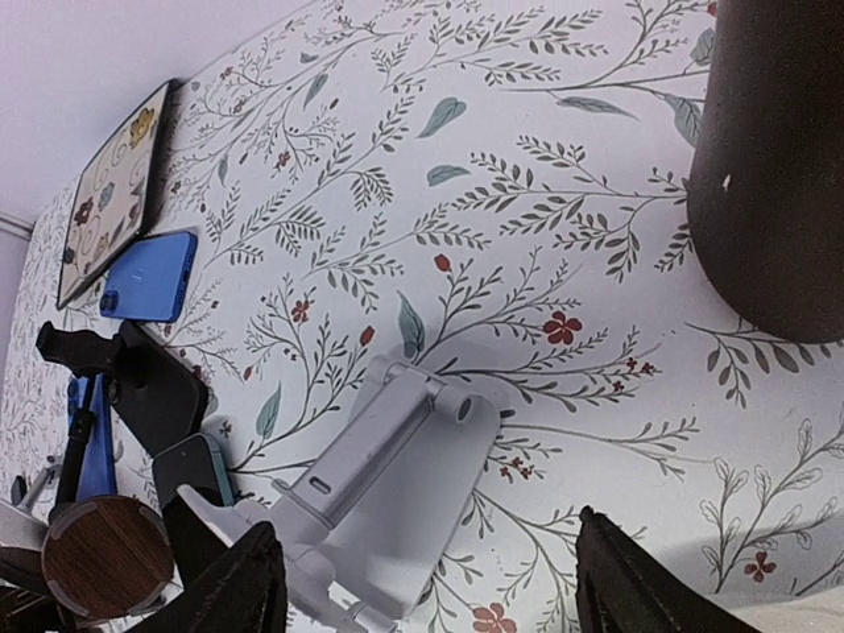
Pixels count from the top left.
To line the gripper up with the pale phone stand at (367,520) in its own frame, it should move 1 inch left and 3 inches down.
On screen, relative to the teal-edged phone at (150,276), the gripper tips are lower.
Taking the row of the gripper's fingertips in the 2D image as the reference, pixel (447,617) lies below it.
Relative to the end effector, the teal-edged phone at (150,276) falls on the left.
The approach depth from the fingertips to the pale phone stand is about 3 inches.
